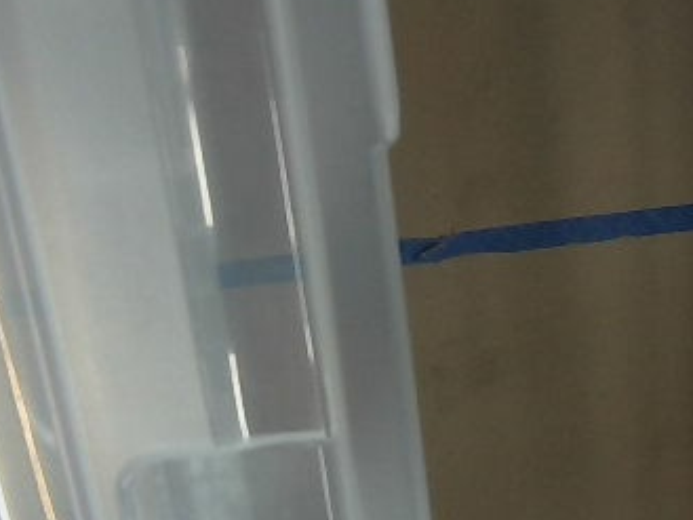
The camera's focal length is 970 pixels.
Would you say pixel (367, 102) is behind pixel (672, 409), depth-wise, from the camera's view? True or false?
False
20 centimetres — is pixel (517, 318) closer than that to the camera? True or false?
False
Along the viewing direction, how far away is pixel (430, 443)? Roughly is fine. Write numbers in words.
Thirty-seven centimetres
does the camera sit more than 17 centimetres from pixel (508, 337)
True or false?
True
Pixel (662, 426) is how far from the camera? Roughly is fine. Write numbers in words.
Thirty-seven centimetres
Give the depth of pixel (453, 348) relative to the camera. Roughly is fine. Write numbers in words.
Thirty-six centimetres
